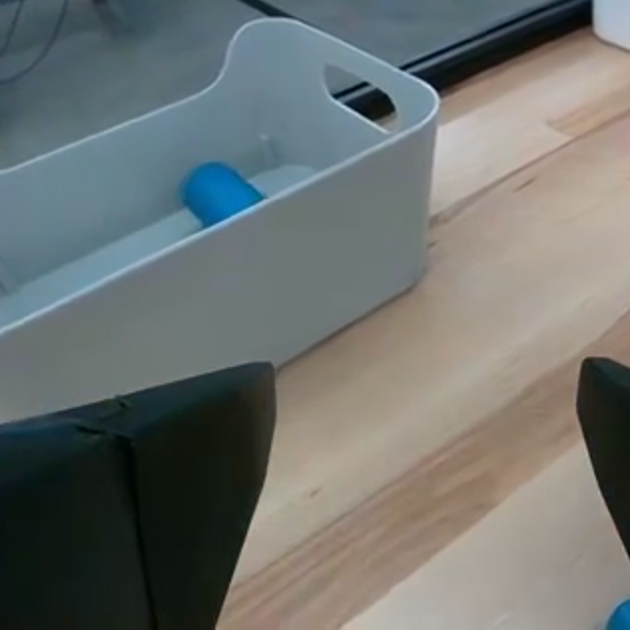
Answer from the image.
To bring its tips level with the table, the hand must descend 0.110m.
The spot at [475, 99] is 0.000m above the table.
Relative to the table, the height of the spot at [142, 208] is 0.015m.
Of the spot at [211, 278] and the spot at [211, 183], the spot at [211, 278] is higher.
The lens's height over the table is 0.200m.
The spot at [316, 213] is 0.068m above the table.
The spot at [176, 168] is 0.028m above the table.
